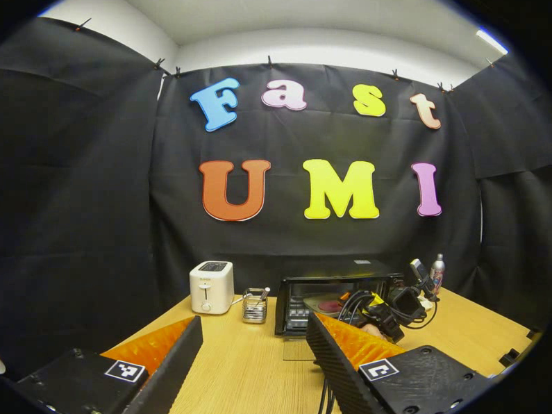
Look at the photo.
Q: Is the white toaster at <211, 287> more remote from the camera than the wooden table at <245, 385>? Reply YES or NO.
A: YES
Q: Is the point at <218, 276> more remote from the camera than the point at <191, 234>? Reply YES or NO.
A: NO
Q: Is the point at <245, 208> more remote from the camera than the point at <82, 196>? Reply YES or NO.
A: YES
Q: quick q: the point at <195, 161> under 200 cm from the cam? Reply YES or NO.
A: YES
